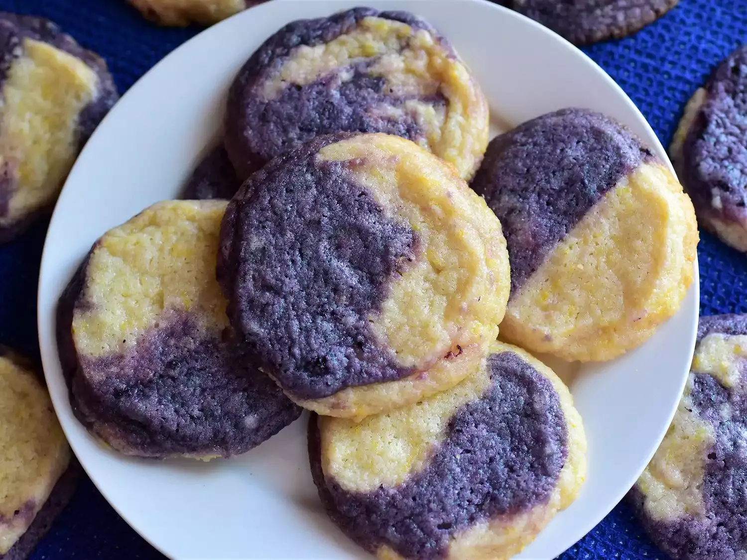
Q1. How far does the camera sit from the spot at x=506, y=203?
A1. 26.9 centimeters

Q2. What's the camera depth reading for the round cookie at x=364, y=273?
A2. 24.9 centimeters

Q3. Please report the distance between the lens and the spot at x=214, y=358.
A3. 25.7 centimeters

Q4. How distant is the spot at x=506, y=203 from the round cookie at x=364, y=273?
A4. 4.6 centimeters

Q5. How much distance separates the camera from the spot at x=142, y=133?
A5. 27.9 centimeters

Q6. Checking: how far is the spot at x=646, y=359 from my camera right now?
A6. 26.7 centimeters

